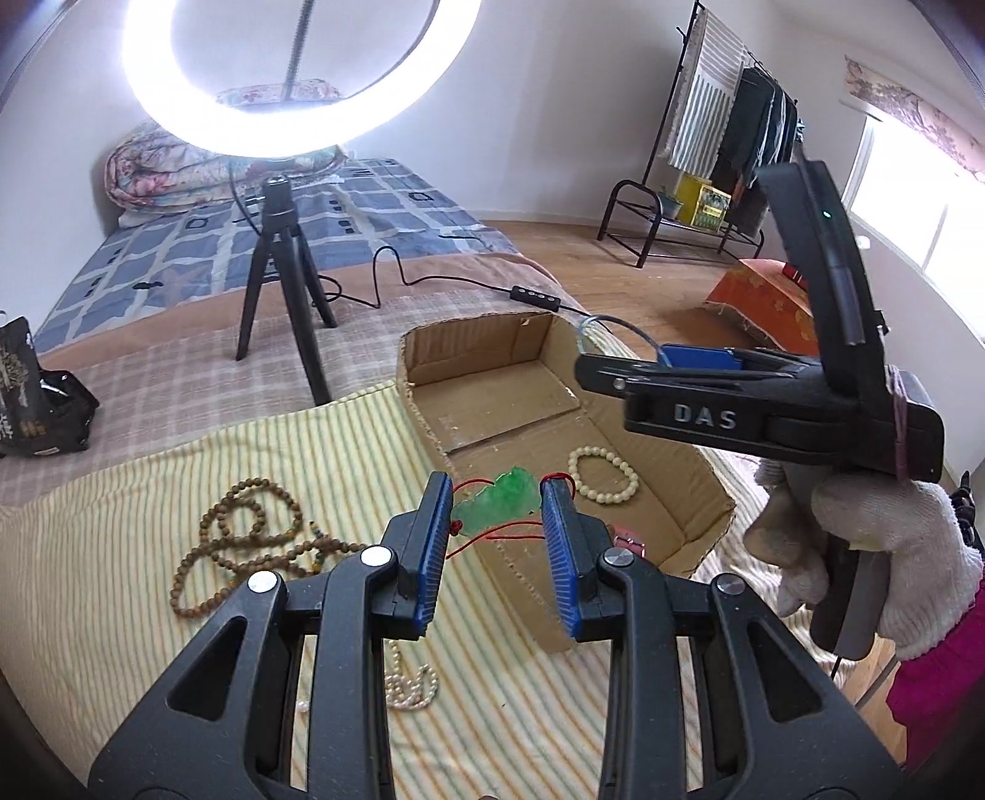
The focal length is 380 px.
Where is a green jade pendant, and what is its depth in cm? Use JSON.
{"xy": [511, 498], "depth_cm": 11.5}
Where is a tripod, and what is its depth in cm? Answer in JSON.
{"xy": [282, 240], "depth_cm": 25.2}
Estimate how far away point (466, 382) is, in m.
0.36
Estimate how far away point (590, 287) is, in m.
1.40
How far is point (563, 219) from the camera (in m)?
1.97
